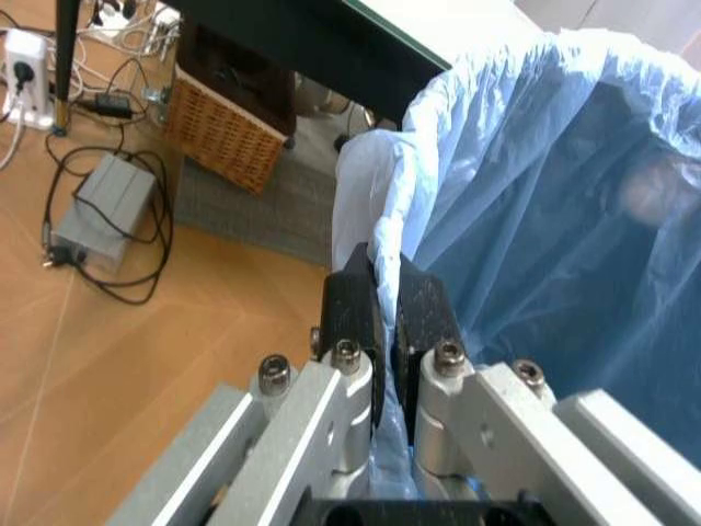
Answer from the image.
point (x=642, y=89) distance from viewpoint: 6.0 inches
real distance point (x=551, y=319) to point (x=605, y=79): 4.3 inches
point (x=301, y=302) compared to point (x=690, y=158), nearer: point (x=690, y=158)
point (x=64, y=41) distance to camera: 31.4 inches
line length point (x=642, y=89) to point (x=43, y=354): 36.4 inches
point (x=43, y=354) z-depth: 27.3 inches
